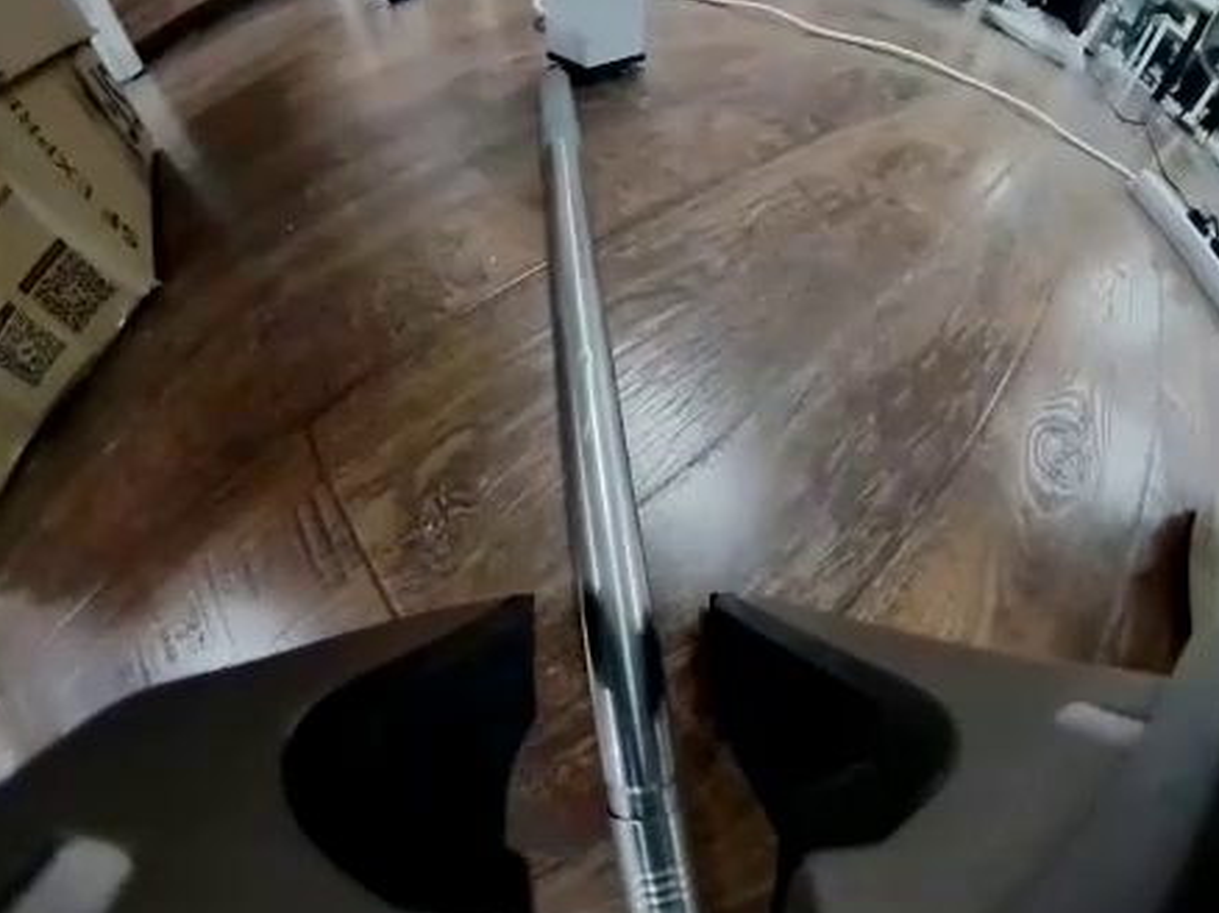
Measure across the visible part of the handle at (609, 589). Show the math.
Real size ≈ 2.2 cm
Edges: (578, 595), (650, 583)
Apparent size = √((650 − 578)² + (595 − 583)²) = 73 px
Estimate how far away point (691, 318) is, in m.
0.156
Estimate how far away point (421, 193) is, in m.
0.193
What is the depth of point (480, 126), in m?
0.221
